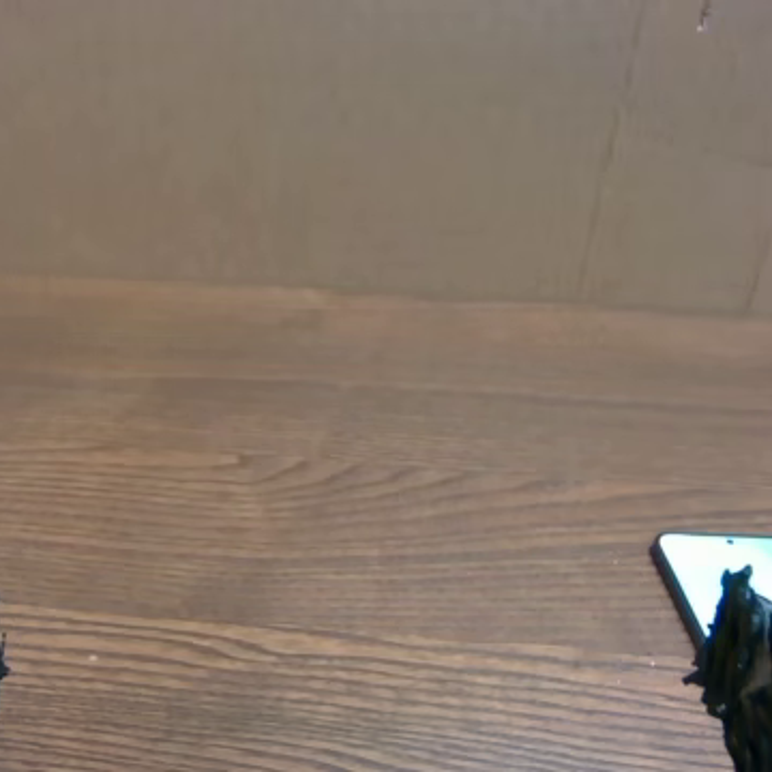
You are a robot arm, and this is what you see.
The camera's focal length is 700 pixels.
Q1. The gripper must shift which way to line up with the phone located at 695,556, left or right?
A1. right

Q2. In the approach direction, what's the distance between the fingertips and the phone located at 695,556? Measure in cm. A rough figure will do.
A2. 19

